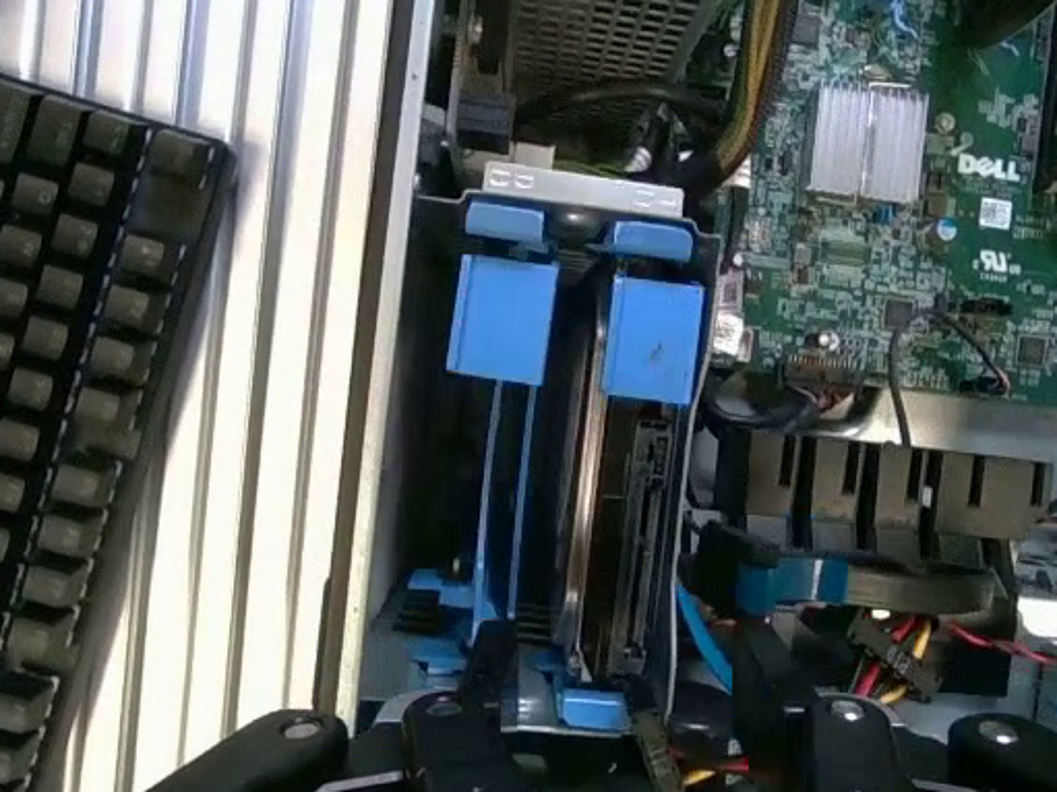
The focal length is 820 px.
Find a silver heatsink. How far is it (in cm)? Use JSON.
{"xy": [871, 143], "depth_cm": 31.5}
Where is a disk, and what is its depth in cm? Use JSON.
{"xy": [623, 534], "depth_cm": 19.0}
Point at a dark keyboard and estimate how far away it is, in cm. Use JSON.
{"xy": [29, 472], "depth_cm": 29.9}
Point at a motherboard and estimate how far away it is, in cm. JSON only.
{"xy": [981, 201], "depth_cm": 33.0}
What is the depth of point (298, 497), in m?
0.34
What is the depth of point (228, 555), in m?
0.34
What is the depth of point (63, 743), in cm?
32.1
